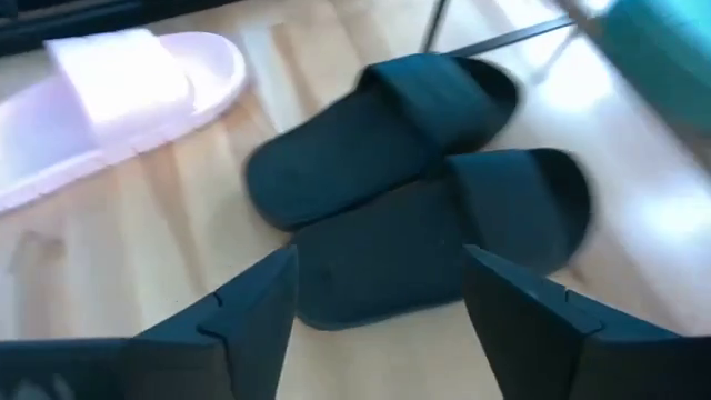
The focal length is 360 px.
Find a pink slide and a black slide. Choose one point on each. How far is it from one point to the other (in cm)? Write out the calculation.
Pink slide: at (139, 87), depth: about 26.4 cm
Black slide: at (428, 106), depth: about 27.3 cm
Difference across the image: about 21.5 cm
Depth difference = 27.3 - 26.4 = 0.9 cm
Straight-line distance = sqrt(difference across the image^2 + depth difference^2) = sqrt(21.5^2 + 0.9^2) = 21.5 cm
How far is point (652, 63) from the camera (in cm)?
14.4
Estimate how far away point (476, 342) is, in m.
0.253
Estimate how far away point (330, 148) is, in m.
0.281
